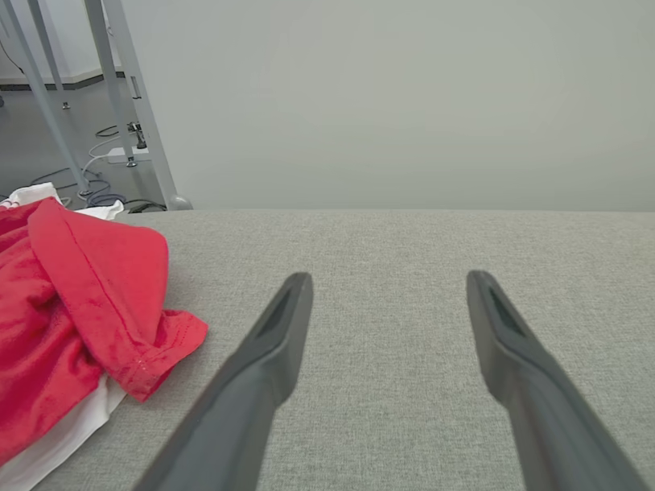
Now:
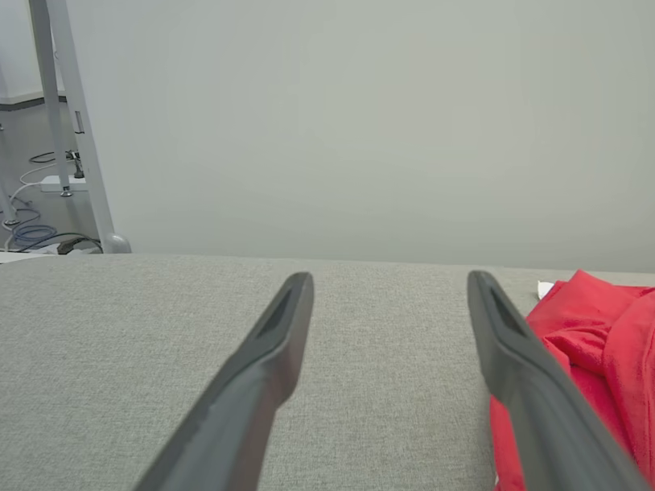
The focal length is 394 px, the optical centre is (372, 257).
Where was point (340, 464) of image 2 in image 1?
[400, 395]
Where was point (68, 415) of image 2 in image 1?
hidden
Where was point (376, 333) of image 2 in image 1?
[431, 276]
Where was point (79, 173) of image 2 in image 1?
[141, 144]
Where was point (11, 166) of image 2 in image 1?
[80, 141]
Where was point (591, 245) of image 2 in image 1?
out of view
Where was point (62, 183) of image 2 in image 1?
[126, 154]
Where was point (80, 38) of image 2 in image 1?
[129, 2]
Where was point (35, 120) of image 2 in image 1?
[97, 96]
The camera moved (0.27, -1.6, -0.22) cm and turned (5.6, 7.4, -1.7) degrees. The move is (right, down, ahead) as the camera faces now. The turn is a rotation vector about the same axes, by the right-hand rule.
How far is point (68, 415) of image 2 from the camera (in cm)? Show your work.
In image 1: hidden, so can't triangulate
Estimated depth ≈ 24.5 cm
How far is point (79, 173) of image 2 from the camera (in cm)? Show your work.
In image 1: (141, 144)
Lens distortion: too large to triangulate
Estimated depth ≈ 144.8 cm
